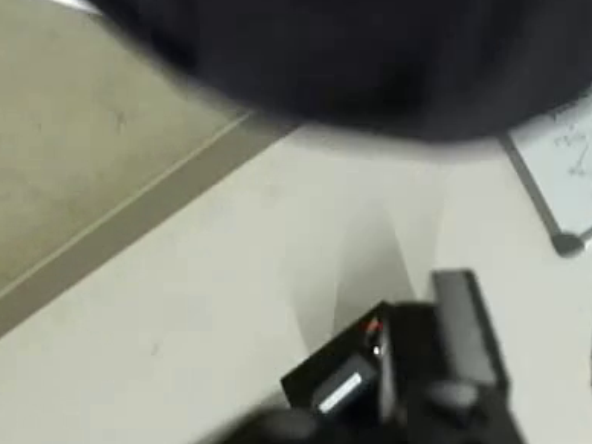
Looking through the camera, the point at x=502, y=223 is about 1.8 m away.
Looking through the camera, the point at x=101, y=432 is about 2.1 m away.
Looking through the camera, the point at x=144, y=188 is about 2.4 m away.
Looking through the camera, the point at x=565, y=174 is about 1.7 m away.
